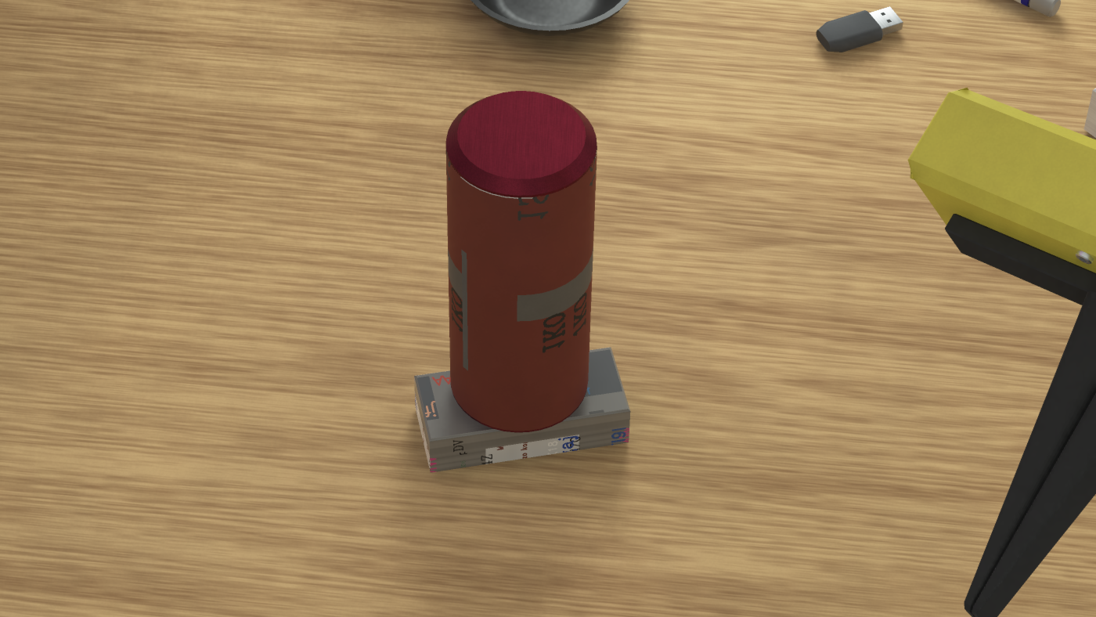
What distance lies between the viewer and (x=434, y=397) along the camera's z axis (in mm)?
1015

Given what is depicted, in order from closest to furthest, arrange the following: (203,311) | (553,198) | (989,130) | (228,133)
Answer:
(989,130), (553,198), (203,311), (228,133)

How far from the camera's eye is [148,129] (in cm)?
114.4

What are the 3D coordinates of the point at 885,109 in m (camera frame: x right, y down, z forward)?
(0.148, -0.088, 1.159)

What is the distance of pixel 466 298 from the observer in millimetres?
955

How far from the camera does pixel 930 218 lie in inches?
43.83

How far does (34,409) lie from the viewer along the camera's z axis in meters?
1.034

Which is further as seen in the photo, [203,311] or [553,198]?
[203,311]

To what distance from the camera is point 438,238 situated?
1101mm

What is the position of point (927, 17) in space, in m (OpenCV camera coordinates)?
(0.173, -0.133, 1.202)

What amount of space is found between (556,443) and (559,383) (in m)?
0.041

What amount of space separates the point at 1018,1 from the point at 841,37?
90mm

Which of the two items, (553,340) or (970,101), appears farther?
(553,340)

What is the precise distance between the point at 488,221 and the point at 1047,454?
0.859 feet

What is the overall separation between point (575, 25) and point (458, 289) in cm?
24.5

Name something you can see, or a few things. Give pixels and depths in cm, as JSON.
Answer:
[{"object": "can", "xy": [520, 258], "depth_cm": 92.8}]

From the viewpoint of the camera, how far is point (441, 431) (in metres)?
1.003

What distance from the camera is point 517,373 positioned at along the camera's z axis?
0.973 meters
